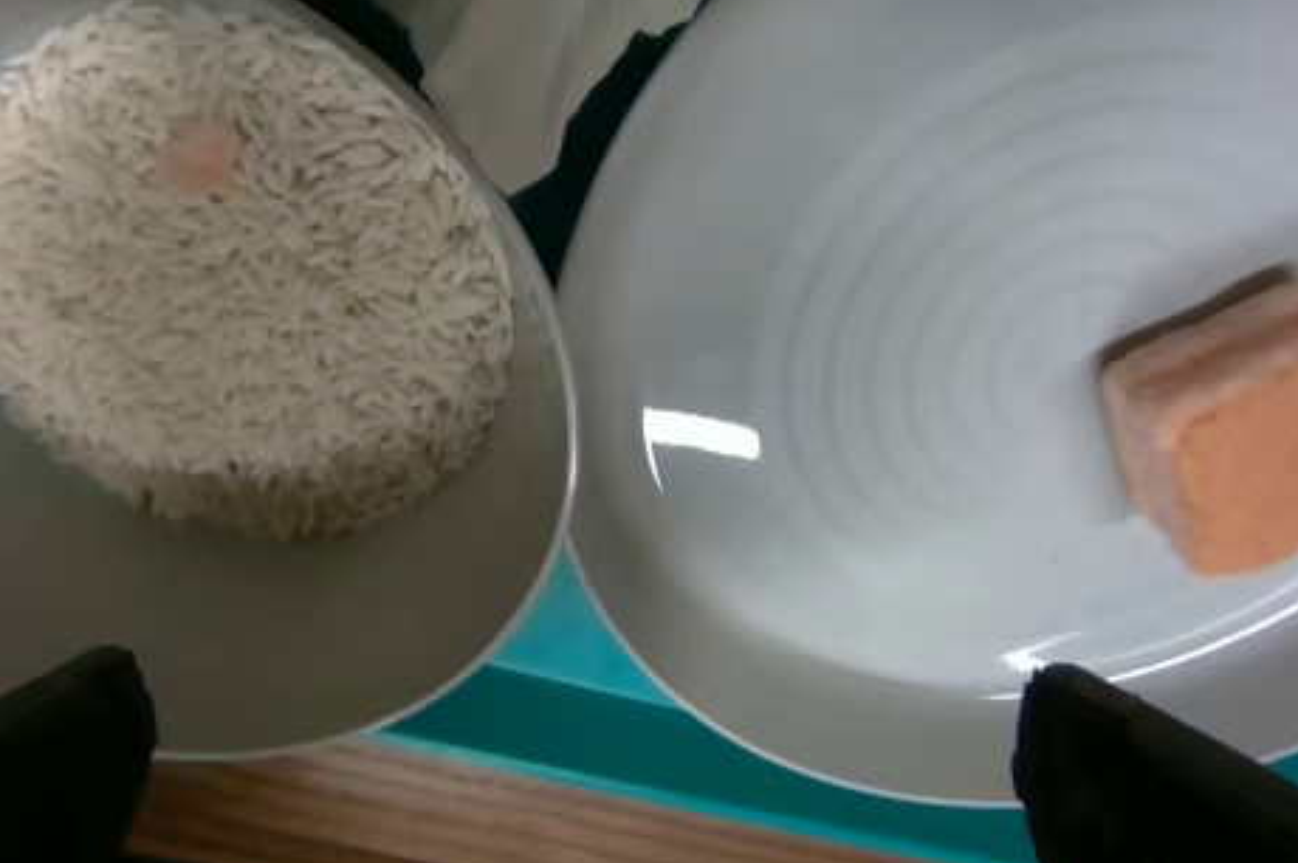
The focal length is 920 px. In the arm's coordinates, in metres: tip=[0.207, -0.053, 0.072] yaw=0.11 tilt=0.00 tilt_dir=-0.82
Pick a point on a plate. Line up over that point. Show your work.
Plate: pixel (1056, 91)
Going straight down, the gripper lands at: (579, 515)
Error right in the image: about 0.071 m
Error up in the image: about 0.051 m
Image right, in the arm's axes = (cos(yaw), sin(yaw)) = (cos(0.11), sin(0.11)) = (0.994, 0.110)
Image up, in the arm's axes = (-sin(yaw), cos(yaw)) = (-0.110, 0.994)
Move = error right * image right + error up * image up = 0.071 * (0.994, 0.110) + 0.051 * (-0.110, 0.994) = (0.065, 0.059) m
Target = tip + move = (0.207, -0.053) + (0.065, 0.059) = (0.272, 0.006) m
Length of the move = sqrt(0.065^2 + 0.059^2) = 0.088 m
Already lined up (within 0.02 m)? 0.088 >= 0.02, so no
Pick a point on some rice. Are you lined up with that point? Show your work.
Rice: pixel (210, 255)
Going straight down, the gripper lands at: (579, 515)
Error right in the image: about -0.058 m
Error up in the image: about 0.025 m
Image right, in the arm's axes = (cos(yaw), sin(yaw)) = (cos(0.11), sin(0.11)) = (0.994, 0.110)
Image up, in the arm's axes = (-sin(yaw), cos(yaw)) = (-0.110, 0.994)
Move = error right * image right + error up * image up = -0.058 * (0.994, 0.110) + 0.025 * (-0.110, 0.994) = (-0.060, 0.018) m
Target = tip + move = (0.207, -0.053) + (-0.060, 0.018) = (0.147, -0.035) m
Length of the move = sqrt((-0.060)^2 + 0.018^2) = 0.063 m
Lined up (within 0.02 m)? 0.063 >= 0.02, so no
